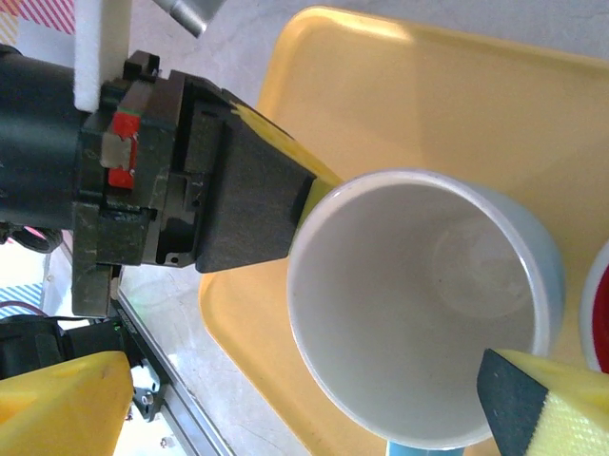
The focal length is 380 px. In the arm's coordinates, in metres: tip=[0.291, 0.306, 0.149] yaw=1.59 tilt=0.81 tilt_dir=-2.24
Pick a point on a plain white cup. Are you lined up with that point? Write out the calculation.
Plain white cup: pixel (420, 270)
Going straight down, the gripper lands at: (461, 300)
Error right in the image ~ -0.016 m
Error up in the image ~ 0.016 m
Image right, in the arm's axes = (cos(yaw), sin(yaw)) = (cos(1.59), sin(1.59)) = (-0.019, 1.000)
Image up, in the arm's axes = (-sin(yaw), cos(yaw)) = (-1.000, -0.019)
Move = error right * image right + error up * image up = -0.016 * (-0.019, 1.000) + 0.016 * (-1.000, -0.019) = (-0.016, -0.016) m
New position = tip + move = (0.291, 0.306) + (-0.016, -0.016) = (0.275, 0.290) m
Distance to move = sqrt((-0.016)**2 + (-0.016)**2) = 0.023 m
Lined up (within 0.02 m)? 0.023 >= 0.02, so no
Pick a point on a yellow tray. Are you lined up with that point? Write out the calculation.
Yellow tray: pixel (375, 92)
Going straight down, the gripper lands at: (461, 300)
Error right in the image ~ -0.049 m
Error up in the image ~ 0.122 m
Image right, in the arm's axes = (cos(yaw), sin(yaw)) = (cos(1.59), sin(1.59)) = (-0.019, 1.000)
Image up, in the arm's axes = (-sin(yaw), cos(yaw)) = (-1.000, -0.019)
Move = error right * image right + error up * image up = -0.049 * (-0.019, 1.000) + 0.122 * (-1.000, -0.019) = (-0.121, -0.051) m
New position = tip + move = (0.291, 0.306) + (-0.121, -0.051) = (0.170, 0.255) m
Distance to move = sqrt((-0.121)**2 + (-0.051)**2) = 0.131 m
Lined up (within 0.02 m)? 0.131 >= 0.02, so no
